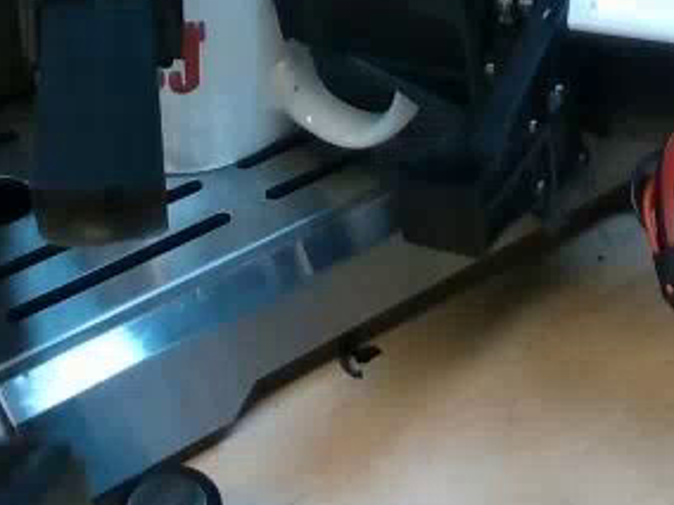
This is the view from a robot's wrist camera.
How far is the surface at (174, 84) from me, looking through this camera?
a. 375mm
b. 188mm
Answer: a. 375mm
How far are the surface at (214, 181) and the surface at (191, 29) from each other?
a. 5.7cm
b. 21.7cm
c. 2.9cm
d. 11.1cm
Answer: a. 5.7cm
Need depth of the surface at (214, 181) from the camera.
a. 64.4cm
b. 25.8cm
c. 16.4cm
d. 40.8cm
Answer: d. 40.8cm
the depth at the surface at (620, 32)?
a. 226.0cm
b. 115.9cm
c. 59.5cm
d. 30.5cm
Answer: d. 30.5cm
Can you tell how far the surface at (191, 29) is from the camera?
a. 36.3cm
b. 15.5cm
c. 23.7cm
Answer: a. 36.3cm
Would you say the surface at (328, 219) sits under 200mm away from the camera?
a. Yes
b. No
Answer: b. No
